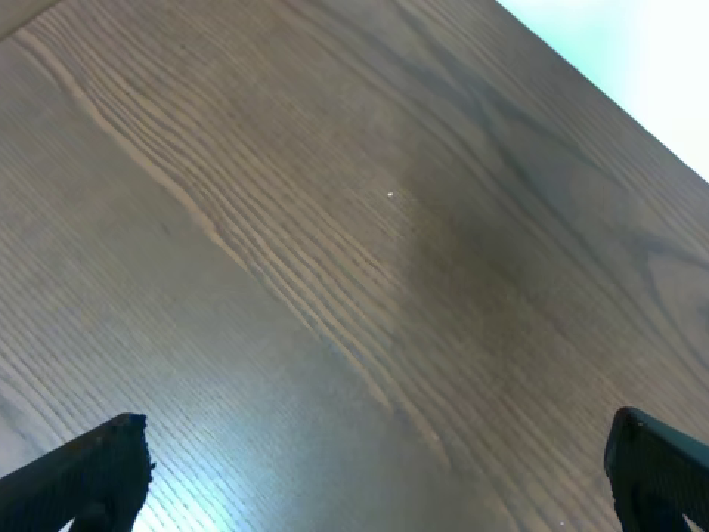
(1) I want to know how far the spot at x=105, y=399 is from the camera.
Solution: About 0.356 metres from the camera.
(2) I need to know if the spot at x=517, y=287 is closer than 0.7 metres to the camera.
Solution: Yes.
